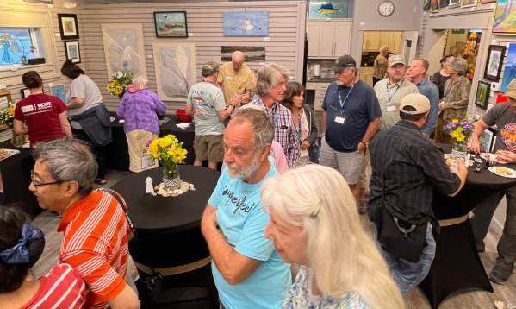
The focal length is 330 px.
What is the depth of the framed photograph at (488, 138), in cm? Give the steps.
Edges: (488, 128), (488, 152)
Actual size ≈ 31.0 cm
Size in pixels = 152 - 128 = 24 px
Depth = focal length × actual size / size in pixels = 330 × 31.0 / 24 = 426.2 cm
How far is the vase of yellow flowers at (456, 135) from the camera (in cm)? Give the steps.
Edges: (458, 119), (458, 156)
Actual size ≈ 35.6 cm
Size in pixels = 156 - 119 = 37 px
Depth = focal length × actual size / size in pixels = 330 × 35.6 / 37 = 317.5 cm
